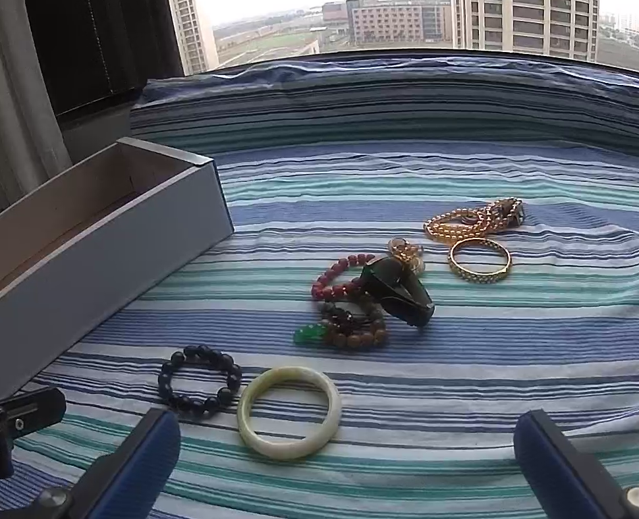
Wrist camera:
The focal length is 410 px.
Operator: depth of point 338,213
Robot: around 505 mm
Operator: How far is point 408,149 to point 473,326?
Robot: around 390 mm
Operator: Taking depth into account, what's the distance between point 609,502 and point 338,213?
Robot: around 464 mm
Operator: From the camera's point of view, is point 609,502 or point 215,114 farther away?
Robot: point 215,114
